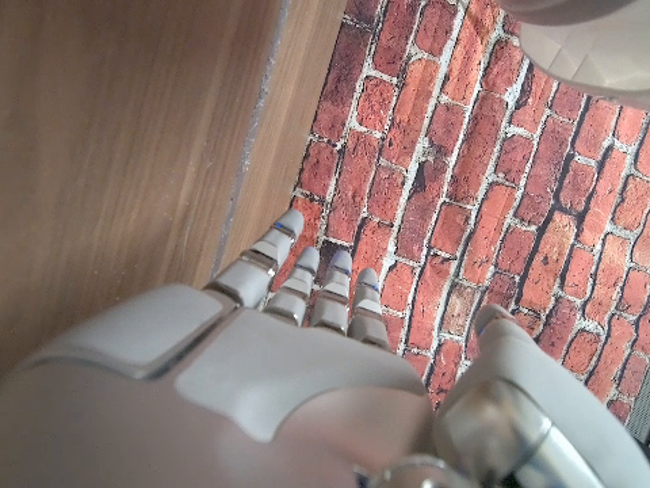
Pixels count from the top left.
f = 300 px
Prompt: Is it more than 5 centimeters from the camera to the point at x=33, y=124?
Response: Yes

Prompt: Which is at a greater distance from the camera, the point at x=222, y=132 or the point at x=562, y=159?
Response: The point at x=562, y=159

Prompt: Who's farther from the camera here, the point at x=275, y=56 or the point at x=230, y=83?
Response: The point at x=275, y=56

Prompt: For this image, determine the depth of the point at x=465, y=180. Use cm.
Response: 53.8 centimeters

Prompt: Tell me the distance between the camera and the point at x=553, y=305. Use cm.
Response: 53.6 centimeters

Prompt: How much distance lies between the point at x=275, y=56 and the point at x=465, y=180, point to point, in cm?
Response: 40.0 centimeters

